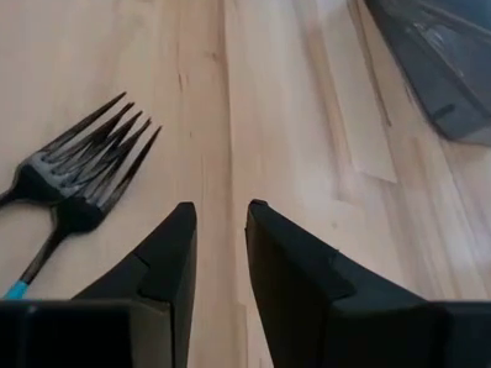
forward TCP travel left to the fork located at (64, 174) (centimetres):
4.6
the fork located at (64, 174) left-right offset from the jaws (centimetres; use signs: + is left):
5.9
